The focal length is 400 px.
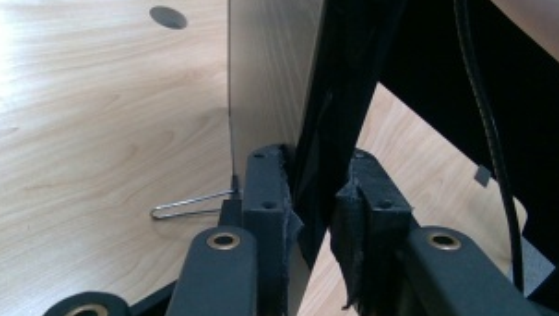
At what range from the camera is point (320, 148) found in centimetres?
8.5

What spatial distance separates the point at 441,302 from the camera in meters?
0.06

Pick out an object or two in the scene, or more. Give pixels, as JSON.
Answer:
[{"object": "thin wire clip", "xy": [192, 204]}]

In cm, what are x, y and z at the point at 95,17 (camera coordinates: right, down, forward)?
(-21.3, -16.2, 45.9)

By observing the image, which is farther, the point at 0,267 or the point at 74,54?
the point at 74,54

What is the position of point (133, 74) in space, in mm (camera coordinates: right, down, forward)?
(-155, -88, 423)

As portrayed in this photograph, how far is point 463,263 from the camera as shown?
2.69 inches

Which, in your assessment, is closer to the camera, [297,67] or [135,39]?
[297,67]

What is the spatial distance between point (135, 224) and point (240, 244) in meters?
0.26

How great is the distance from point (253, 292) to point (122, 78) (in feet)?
1.30

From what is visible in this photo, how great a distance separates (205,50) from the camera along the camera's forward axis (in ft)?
1.67

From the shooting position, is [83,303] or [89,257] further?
[89,257]

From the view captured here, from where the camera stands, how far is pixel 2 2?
1.350ft

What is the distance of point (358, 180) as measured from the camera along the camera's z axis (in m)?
0.09

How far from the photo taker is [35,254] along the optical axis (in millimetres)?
264

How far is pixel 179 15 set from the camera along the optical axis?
537 millimetres

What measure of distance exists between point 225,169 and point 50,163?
152 mm

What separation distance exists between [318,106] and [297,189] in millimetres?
21
